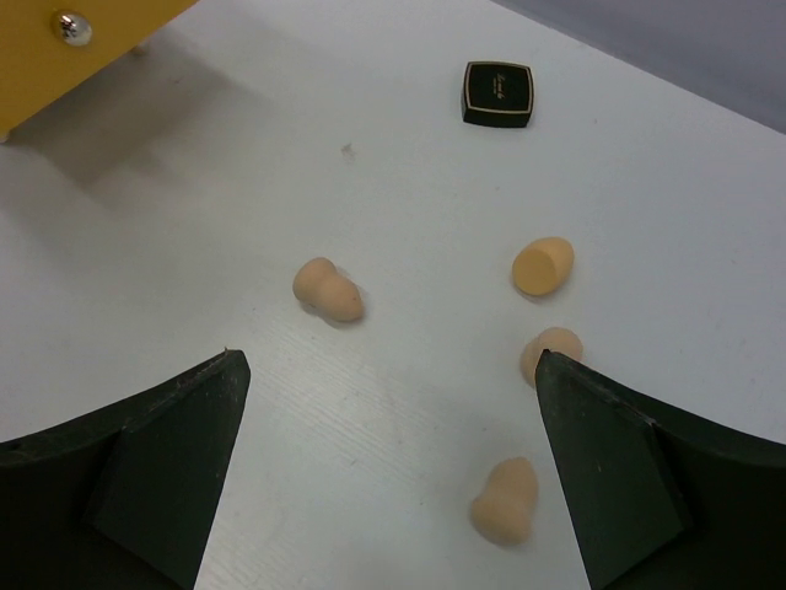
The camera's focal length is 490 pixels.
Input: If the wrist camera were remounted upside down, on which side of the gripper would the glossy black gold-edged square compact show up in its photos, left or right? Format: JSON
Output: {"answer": "left"}
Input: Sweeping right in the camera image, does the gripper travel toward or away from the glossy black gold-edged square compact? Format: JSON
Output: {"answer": "toward"}
